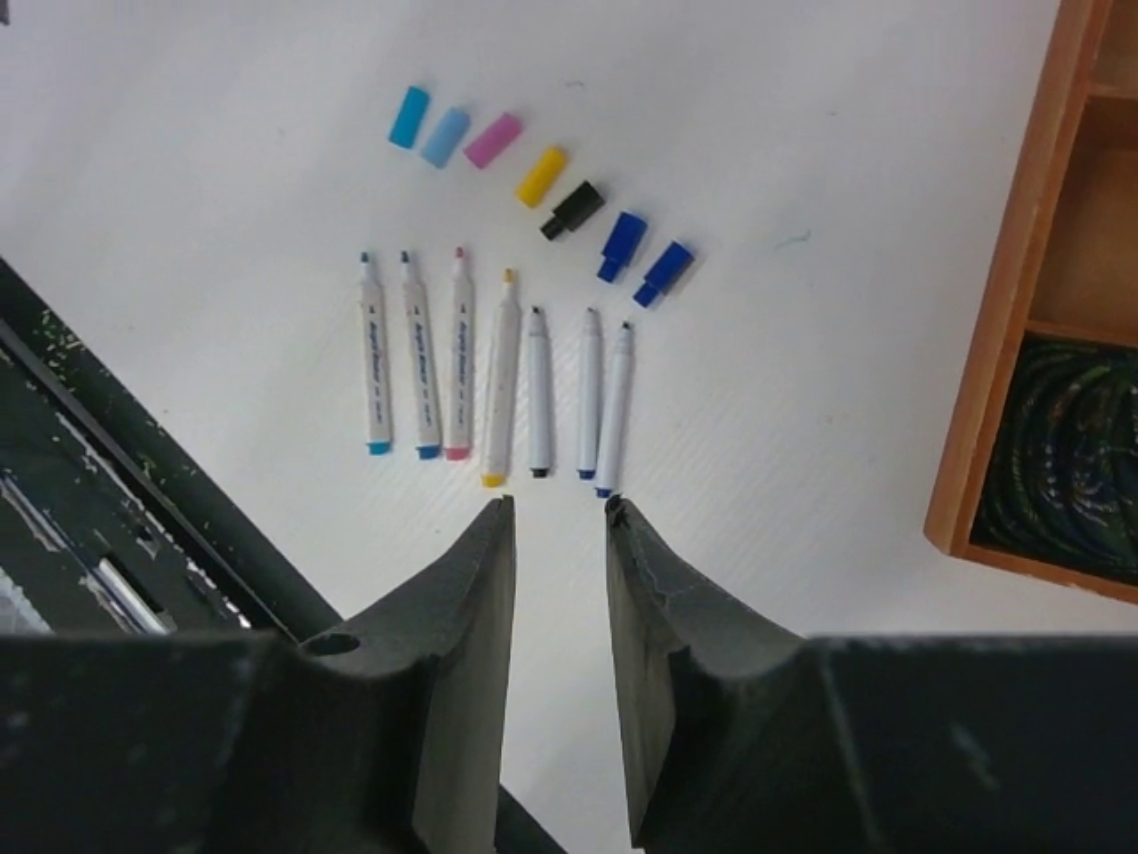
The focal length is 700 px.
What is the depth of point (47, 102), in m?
0.456
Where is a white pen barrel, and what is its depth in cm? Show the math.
Location: (617, 390)
Endpoints: (604, 497), (626, 325)
Size in pixels = √((626 − 604)² + (497 − 325)²) = 173 px
Real size ≈ 8.4 cm
Depth = focal length × real size / size in pixels = 700 × 8.4 / 173 = 34.0 cm
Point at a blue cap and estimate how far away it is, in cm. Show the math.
Location: (626, 235)
Endpoints: (604, 280), (636, 215)
Size in pixels = √((636 − 604)² + (280 − 215)²) = 72 px
Real size ≈ 3.4 cm
Depth = focal length × real size / size in pixels = 700 × 3.4 / 72 = 33.1 cm
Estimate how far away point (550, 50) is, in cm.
35.2
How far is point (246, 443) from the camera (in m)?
0.412
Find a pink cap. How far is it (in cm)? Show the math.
Location: (504, 128)
Endpoints: (470, 161), (517, 117)
Size in pixels = √((517 − 470)² + (161 − 117)²) = 64 px
Real size ≈ 3.2 cm
Depth = focal length × real size / size in pixels = 700 × 3.2 / 64 = 35.0 cm
